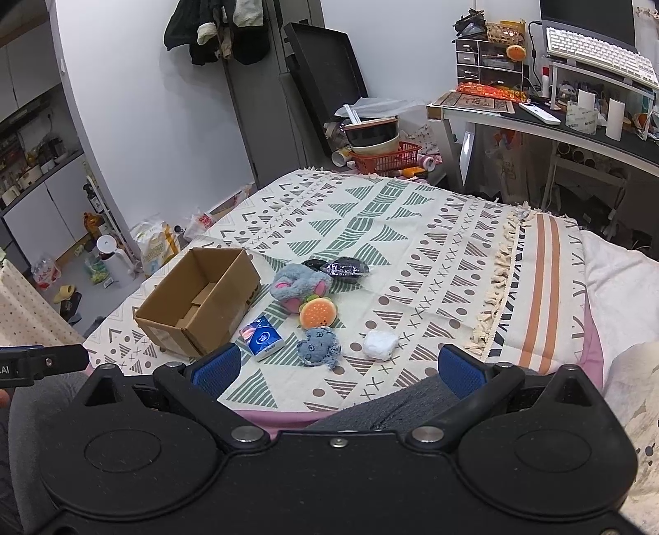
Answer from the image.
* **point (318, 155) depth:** 103 cm
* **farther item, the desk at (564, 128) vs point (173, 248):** point (173, 248)
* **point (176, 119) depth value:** 134 cm
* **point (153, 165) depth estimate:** 133 cm
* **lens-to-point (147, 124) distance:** 122 cm
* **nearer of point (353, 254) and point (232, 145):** point (353, 254)
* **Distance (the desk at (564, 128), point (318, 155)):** 80 cm
